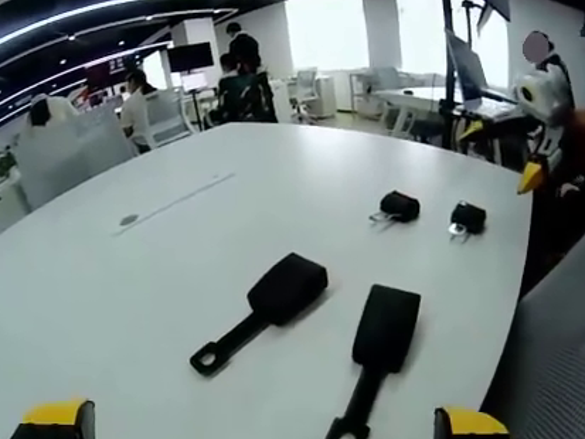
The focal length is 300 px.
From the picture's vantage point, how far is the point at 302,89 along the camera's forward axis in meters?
4.15

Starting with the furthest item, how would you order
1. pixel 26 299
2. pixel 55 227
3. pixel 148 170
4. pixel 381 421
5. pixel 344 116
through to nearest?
pixel 344 116 > pixel 148 170 > pixel 55 227 > pixel 26 299 > pixel 381 421

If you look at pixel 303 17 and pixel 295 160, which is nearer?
pixel 295 160

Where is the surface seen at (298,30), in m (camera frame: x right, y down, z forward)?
(0.178, -3.392, 4.601)

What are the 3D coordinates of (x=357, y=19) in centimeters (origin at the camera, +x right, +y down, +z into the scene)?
(107.6, -317.7, 389.0)

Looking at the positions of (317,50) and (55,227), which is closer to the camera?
(55,227)

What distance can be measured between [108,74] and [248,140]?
12.184 ft

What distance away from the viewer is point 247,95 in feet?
9.51

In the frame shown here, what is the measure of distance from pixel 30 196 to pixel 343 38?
15.650 ft

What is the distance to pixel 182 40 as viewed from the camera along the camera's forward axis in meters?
4.97

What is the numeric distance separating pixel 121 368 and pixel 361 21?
504.7cm

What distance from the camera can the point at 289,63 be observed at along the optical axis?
4.92m

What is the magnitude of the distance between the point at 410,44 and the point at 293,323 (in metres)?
4.63

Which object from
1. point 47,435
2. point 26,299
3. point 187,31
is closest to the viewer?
point 47,435

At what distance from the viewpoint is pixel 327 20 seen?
4204 millimetres

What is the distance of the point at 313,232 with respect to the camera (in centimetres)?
41.3

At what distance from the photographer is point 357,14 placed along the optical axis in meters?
3.86

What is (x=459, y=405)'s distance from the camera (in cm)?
18.1

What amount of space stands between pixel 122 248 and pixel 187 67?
345.1 centimetres

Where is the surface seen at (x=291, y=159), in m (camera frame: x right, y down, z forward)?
(-0.002, -0.141, 0.692)

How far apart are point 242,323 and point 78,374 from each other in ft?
0.63

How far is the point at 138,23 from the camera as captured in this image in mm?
4548
